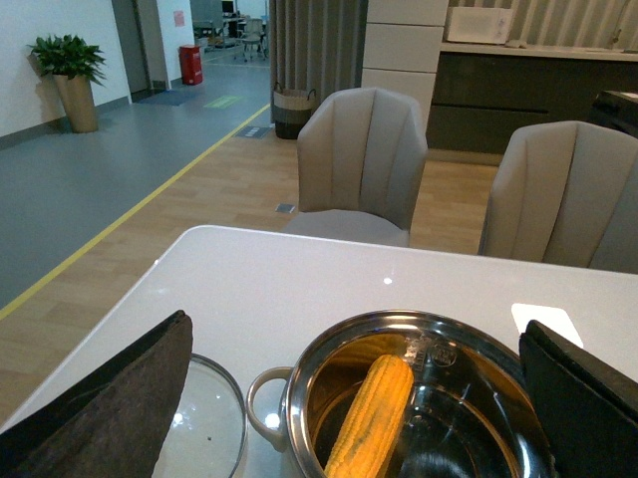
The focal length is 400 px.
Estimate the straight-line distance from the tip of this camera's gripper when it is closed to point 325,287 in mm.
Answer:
611

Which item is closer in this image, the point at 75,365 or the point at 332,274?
the point at 75,365

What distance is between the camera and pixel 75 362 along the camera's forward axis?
0.545m

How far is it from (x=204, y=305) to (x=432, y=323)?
39.5 cm

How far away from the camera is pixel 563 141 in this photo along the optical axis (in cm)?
111.9

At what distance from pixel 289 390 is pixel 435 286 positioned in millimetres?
447

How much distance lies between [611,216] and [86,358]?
130.9cm

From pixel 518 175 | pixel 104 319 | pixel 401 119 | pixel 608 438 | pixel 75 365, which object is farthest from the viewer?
pixel 401 119

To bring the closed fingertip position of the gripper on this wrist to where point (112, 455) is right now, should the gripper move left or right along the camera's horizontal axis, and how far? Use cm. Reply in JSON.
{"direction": "left", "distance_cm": 4.5}

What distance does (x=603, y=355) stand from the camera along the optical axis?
0.588m

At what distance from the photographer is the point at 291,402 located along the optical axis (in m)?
0.335

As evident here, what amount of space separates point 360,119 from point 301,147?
246 mm

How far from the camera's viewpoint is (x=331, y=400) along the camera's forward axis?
40.8 cm

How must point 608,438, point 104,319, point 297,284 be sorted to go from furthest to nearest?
1. point 297,284
2. point 104,319
3. point 608,438

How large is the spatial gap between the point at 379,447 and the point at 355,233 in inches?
45.31

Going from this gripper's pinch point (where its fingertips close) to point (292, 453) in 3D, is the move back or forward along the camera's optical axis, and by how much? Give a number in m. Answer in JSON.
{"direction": "forward", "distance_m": 0.194}

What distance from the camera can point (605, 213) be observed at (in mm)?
1121

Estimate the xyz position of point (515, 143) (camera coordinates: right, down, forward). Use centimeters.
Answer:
(55.9, -28.5, 111.9)

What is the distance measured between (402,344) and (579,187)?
1.006 metres

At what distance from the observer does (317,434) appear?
393 mm

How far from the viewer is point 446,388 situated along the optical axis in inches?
16.33

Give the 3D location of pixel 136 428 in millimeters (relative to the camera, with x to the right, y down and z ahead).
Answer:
(-35, 35, 76)

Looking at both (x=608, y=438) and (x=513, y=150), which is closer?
(x=608, y=438)

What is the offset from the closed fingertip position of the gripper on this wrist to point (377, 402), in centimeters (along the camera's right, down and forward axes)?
(4.7, 12.8, 27.4)

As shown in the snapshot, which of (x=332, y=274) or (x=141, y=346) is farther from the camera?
(x=332, y=274)

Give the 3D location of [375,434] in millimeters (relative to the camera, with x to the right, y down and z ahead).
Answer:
(50, 168, 350)

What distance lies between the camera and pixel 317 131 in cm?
146.9
